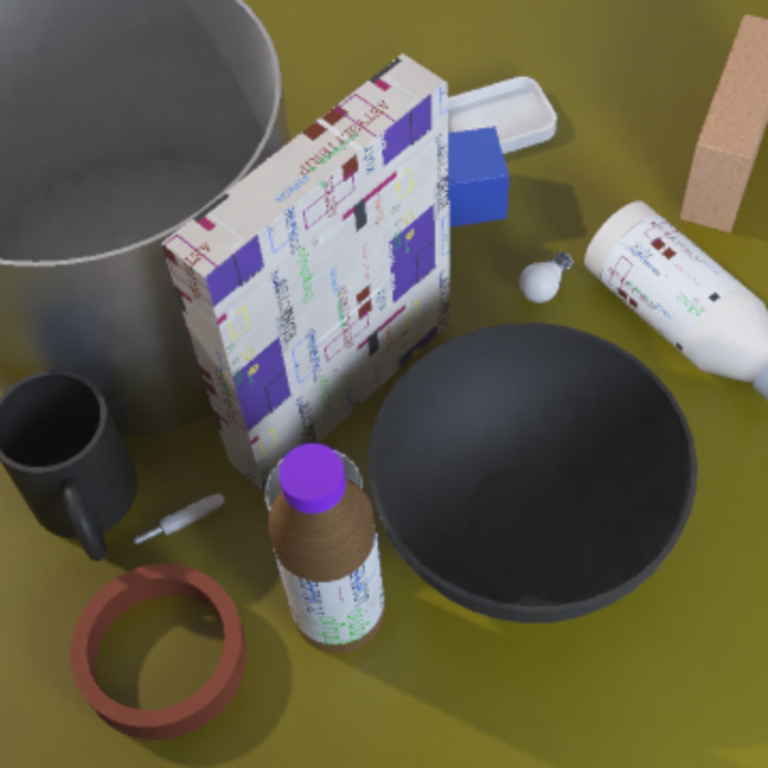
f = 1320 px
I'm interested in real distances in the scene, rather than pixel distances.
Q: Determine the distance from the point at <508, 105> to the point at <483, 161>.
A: 101 mm
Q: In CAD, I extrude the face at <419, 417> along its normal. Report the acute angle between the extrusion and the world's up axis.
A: 66°
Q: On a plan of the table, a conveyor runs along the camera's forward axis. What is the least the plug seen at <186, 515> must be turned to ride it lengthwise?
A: 66°
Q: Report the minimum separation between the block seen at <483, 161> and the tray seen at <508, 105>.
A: 8 mm
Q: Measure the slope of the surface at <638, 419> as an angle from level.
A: 67°
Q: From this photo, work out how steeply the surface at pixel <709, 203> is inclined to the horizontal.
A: 90°
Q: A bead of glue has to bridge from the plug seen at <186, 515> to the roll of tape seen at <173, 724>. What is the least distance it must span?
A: 25 mm
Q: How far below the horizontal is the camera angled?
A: 58°
